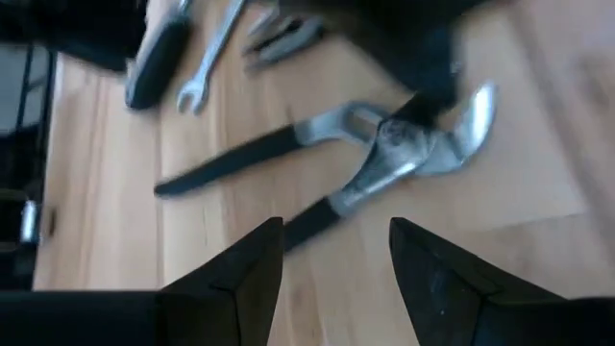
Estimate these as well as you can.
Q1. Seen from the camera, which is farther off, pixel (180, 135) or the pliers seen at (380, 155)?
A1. pixel (180, 135)

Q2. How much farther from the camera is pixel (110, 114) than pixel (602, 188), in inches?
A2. 5.4 inches

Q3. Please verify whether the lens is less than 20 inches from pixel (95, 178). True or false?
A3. true

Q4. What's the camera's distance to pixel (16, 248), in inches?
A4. 9.5 inches

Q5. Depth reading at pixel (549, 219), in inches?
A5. 4.9 inches

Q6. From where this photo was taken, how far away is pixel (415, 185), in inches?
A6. 5.8 inches

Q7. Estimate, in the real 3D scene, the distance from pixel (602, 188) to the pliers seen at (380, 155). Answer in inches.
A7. 3.4 inches

